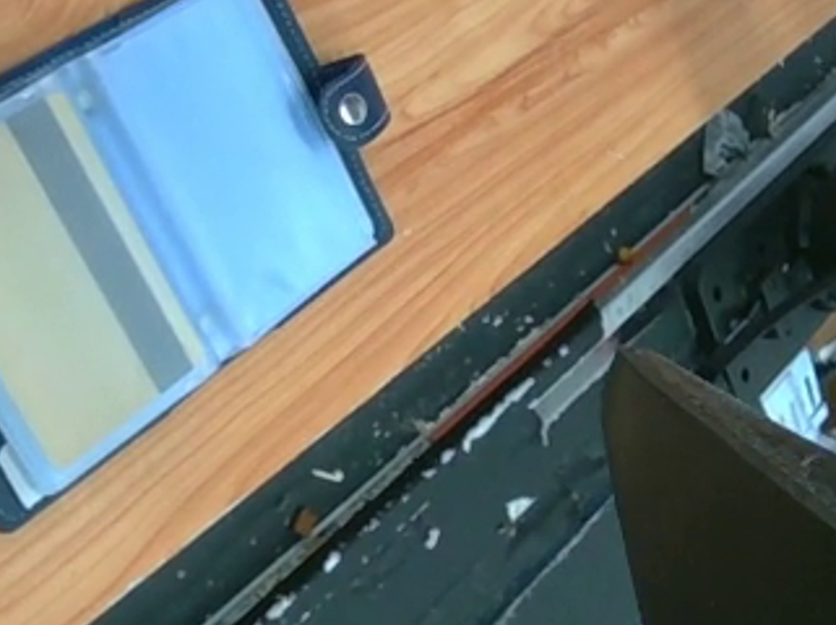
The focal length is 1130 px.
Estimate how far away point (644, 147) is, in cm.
46.3
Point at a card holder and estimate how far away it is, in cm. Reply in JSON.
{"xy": [92, 225], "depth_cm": 30.0}
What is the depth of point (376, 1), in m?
0.379
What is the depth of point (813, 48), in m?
0.569
